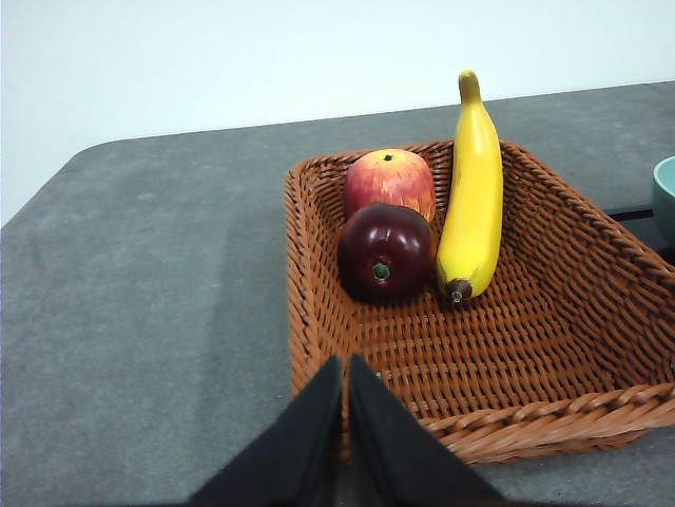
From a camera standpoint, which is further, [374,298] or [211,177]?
[211,177]

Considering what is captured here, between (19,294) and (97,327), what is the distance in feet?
0.303

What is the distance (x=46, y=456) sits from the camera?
0.247 meters

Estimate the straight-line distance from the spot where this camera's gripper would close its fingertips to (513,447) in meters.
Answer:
0.090

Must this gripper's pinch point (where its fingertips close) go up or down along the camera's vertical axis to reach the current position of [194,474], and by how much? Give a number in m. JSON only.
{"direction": "down", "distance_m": 0.077}

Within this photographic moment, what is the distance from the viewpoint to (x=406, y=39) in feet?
2.140

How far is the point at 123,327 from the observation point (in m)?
0.329

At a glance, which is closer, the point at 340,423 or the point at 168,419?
the point at 340,423

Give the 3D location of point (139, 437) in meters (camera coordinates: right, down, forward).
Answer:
(-0.108, 0.096, 0.253)

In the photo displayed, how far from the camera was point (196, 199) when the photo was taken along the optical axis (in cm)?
49.5

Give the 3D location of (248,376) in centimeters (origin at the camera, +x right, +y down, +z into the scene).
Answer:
(-5.7, 7.2, 28.4)

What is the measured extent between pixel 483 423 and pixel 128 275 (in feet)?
1.005

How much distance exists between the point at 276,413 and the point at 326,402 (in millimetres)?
178

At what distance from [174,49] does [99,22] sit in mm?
90

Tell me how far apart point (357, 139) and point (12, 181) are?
1.610ft

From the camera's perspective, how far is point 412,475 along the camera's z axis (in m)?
0.072

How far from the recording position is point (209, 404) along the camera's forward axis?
0.269 metres

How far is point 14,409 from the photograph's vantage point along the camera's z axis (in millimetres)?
274

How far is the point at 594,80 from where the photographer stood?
2.375 ft

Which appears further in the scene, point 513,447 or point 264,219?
point 264,219

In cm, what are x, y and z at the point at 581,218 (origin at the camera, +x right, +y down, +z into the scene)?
(14.7, -2.2, 29.9)

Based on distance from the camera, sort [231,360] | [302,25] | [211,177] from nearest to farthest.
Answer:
[231,360] → [211,177] → [302,25]

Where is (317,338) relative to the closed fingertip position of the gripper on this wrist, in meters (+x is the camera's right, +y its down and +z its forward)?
(-0.013, 0.009, 0.094)

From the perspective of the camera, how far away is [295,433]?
84 mm

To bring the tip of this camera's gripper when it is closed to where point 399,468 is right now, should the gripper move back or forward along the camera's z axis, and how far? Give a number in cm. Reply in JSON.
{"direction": "back", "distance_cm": 5.0}

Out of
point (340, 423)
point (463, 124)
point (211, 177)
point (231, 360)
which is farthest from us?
point (211, 177)

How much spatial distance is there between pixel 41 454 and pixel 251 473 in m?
0.236
